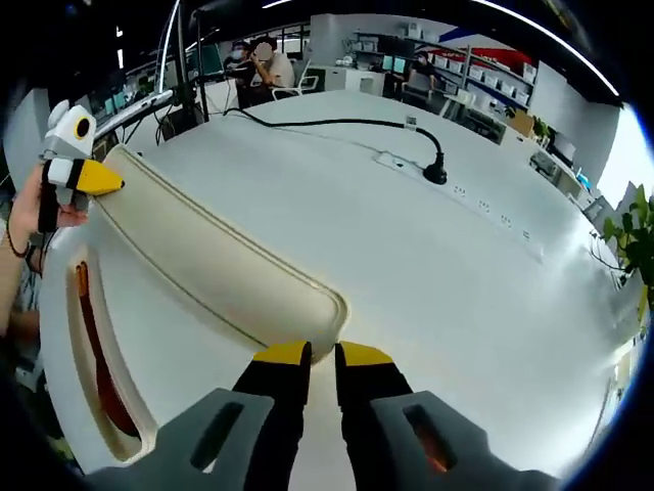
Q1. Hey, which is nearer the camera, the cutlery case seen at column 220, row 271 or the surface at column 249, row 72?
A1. cutlery case seen at column 220, row 271

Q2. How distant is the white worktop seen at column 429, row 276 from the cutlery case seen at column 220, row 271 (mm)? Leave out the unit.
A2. 159

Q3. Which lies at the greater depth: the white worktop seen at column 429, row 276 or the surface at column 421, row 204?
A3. surface at column 421, row 204

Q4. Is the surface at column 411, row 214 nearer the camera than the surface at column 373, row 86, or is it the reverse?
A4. surface at column 411, row 214

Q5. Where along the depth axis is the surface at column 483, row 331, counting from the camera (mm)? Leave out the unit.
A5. 130

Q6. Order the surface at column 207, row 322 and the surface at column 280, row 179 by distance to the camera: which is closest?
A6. surface at column 207, row 322

